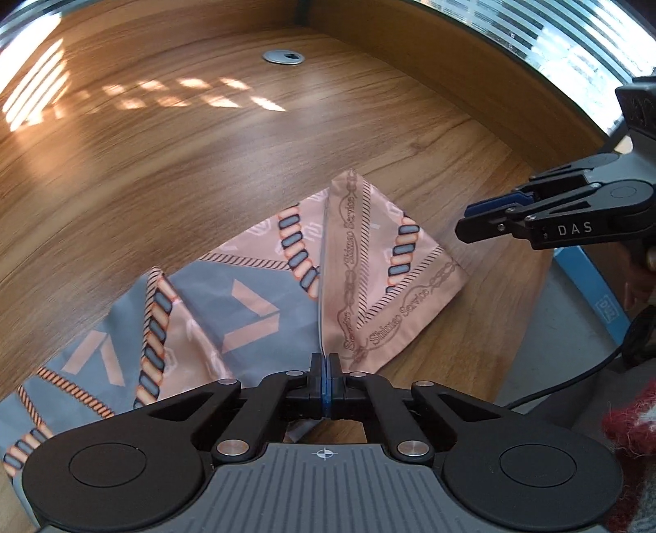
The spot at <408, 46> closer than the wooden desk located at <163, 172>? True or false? false
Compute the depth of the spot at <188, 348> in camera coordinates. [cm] 14.8 centimetres
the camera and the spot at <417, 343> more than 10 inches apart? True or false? false
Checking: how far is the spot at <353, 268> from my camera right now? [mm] 216 millimetres
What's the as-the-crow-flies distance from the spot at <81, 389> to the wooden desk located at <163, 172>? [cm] 18.2 centimetres
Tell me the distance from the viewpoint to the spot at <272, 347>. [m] 0.178 metres
